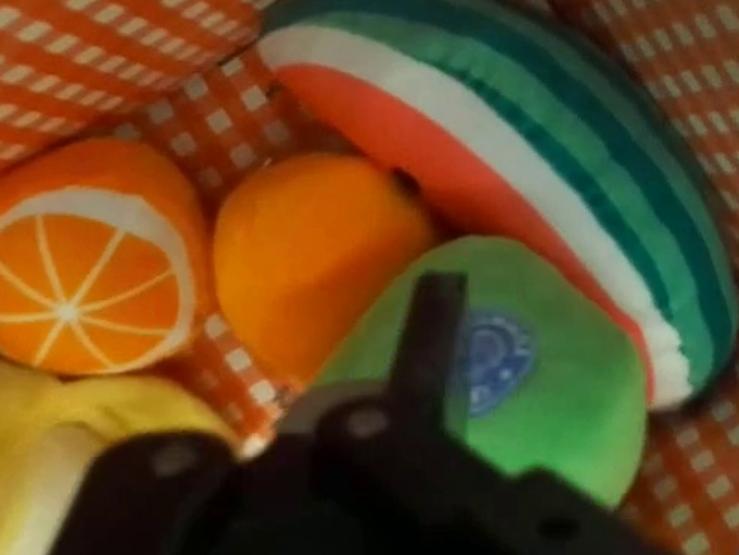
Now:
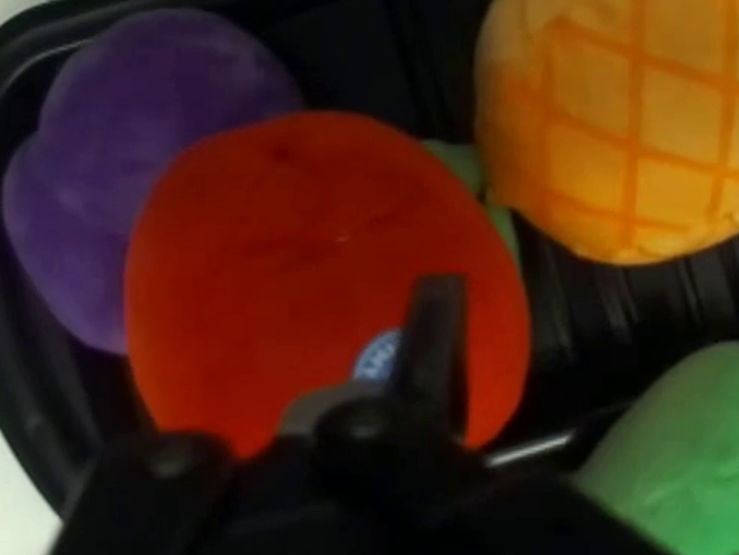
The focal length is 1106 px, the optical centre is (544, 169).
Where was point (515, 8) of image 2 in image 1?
out of view
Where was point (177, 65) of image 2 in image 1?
out of view
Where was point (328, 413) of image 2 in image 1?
on the gripper
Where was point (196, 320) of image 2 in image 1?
out of view
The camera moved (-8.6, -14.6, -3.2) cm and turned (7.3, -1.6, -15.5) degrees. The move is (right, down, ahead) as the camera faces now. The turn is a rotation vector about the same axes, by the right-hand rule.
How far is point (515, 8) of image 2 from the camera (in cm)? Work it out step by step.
Same point in image 1: out of view, so can't triangulate
Estimated depth ~ 23.5 cm
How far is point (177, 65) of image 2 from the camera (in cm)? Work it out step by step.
Same point in image 1: out of view, so can't triangulate
Estimated depth ~ 24.9 cm
